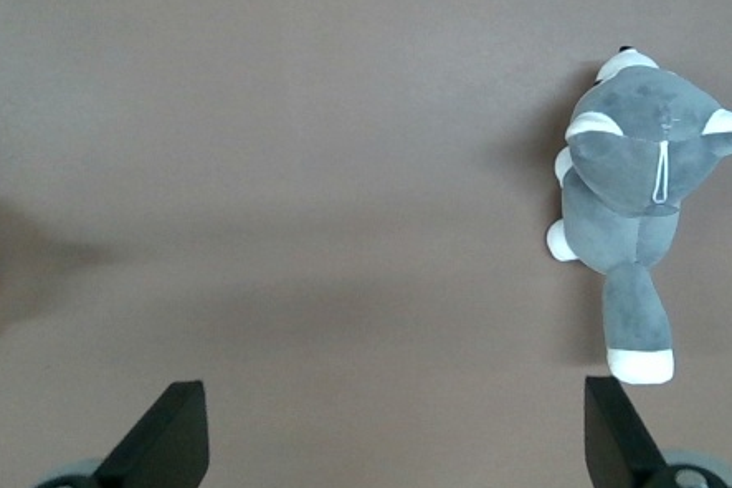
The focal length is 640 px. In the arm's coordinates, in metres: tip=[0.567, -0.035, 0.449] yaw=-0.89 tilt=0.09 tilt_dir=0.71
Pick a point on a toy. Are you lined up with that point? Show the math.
Toy: pixel (650, 134)
Spot straight below the gripper: (425, 203)
Offset right in the image ≈ 0.167 m
Offset up in the image ≈ 0.063 m
Image right, in the arm's axes = (cos(yaw), sin(yaw)) = (cos(-0.89), sin(-0.89)) = (0.629, -0.777)
Image up, in the arm's axes = (-sin(yaw), cos(yaw)) = (0.777, 0.629)
Move = offset right × image right + offset up × image up = 0.167 × (0.629, -0.777) + 0.063 × (0.777, 0.629) = (0.154, -0.090) m
Target = tip + move = (0.567, -0.035) + (0.154, -0.090) = (0.721, -0.125) m
Length of the move = √(0.154² + (-0.090)²) = 0.178 m
Lined up (within 0.02 m)? 0.178 ≥ 0.02, so no
